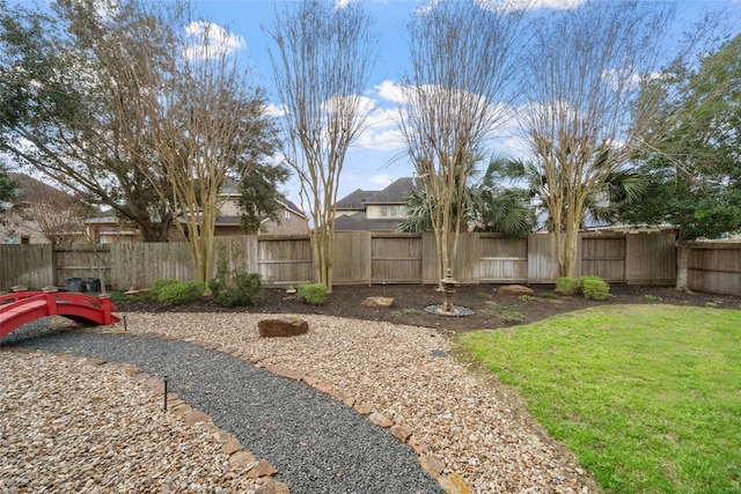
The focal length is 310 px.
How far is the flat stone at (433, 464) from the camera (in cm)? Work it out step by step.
Edges: (420, 455), (442, 473)
Real size ≈ 16.9 cm
Apparent size = √((442 − 420)² + (473 − 455)²) = 28 px
Distance from the camera = focal length × real size / apparent size = 310 × 16.9 / 28 = 187.1 cm
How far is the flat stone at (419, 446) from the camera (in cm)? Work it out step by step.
Edges: (409, 439), (427, 452)
Real size ≈ 15.1 cm
Apparent size = √((427 − 409)² + (452 − 439)²) = 22 px
Distance from the camera = focal length × real size / apparent size = 310 × 15.1 / 22 = 212.8 cm
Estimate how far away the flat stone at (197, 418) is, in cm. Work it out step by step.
Edges: (185, 420), (208, 415)
Real size ≈ 17.8 cm
Apparent size = √((208 − 185)² + (420 − 415)²) = 24 px
Distance from the camera = focal length × real size / apparent size = 310 × 17.8 / 24 = 229.9 cm
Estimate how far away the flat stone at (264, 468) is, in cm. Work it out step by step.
Edges: (247, 472), (276, 468)
Real size ≈ 16.5 cm
Apparent size = √((276 − 247)² + (472 − 468)²) = 29 px
Distance from the camera = focal length × real size / apparent size = 310 × 16.5 / 29 = 176.4 cm
